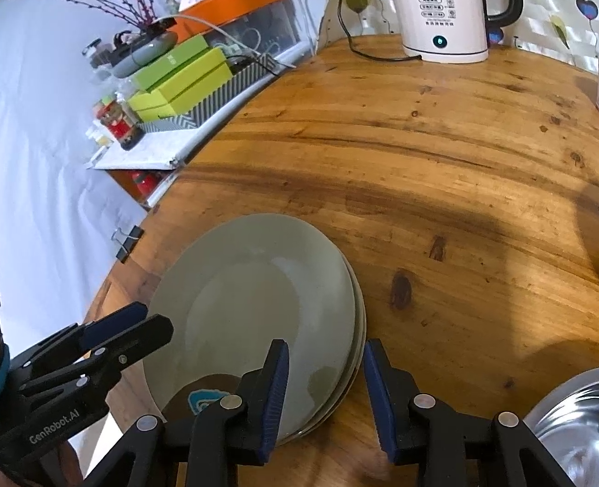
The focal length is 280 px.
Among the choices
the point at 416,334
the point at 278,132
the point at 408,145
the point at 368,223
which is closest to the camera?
the point at 416,334

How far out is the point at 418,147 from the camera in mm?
229

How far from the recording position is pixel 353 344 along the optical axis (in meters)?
0.129

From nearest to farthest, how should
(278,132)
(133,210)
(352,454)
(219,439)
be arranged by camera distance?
1. (219,439)
2. (352,454)
3. (278,132)
4. (133,210)

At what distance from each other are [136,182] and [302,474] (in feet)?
3.484

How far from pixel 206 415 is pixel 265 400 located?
20 mm

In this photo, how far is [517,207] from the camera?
0.529ft

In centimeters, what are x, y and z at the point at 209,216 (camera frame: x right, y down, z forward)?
(-9.2, -2.9, 27.9)

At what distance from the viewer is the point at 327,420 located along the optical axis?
0.136m

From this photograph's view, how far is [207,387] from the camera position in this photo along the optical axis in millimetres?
147

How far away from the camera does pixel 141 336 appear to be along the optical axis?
139 mm

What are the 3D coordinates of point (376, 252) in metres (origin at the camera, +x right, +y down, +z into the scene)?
(0.051, 0.005, 0.185)

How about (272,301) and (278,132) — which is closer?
(272,301)

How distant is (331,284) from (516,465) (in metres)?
0.121

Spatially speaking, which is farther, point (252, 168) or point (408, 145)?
point (252, 168)

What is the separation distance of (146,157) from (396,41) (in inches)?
21.00

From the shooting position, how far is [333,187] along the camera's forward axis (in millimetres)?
235

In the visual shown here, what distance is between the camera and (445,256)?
6.47 inches

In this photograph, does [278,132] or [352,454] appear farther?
[278,132]

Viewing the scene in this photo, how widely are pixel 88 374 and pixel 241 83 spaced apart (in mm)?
531

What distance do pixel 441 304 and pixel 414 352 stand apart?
0.033 meters

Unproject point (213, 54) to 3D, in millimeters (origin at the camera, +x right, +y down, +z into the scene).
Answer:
(-172, -369, 443)

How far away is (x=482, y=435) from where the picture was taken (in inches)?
2.17
